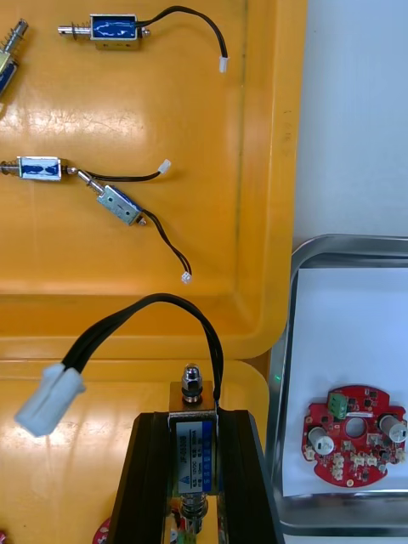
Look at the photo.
Prompt: If I'm looking through this camera, how far away is the surface at (x=371, y=503) (millimeters)? Format: JSON
Response: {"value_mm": 298}

Prompt: If I'm looking through this camera, how far away is the surface at (x=107, y=57) (millimeters)? Format: JSON
Response: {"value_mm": 226}

Prompt: If I'm looking through this camera, how far away is the surface at (x=102, y=456) (millimeters)? Format: JSON
Response: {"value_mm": 288}

Prompt: If I'm looking through this camera, how far away is the surface at (x=103, y=180) (millimeters)? Format: JSON
Response: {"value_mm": 241}

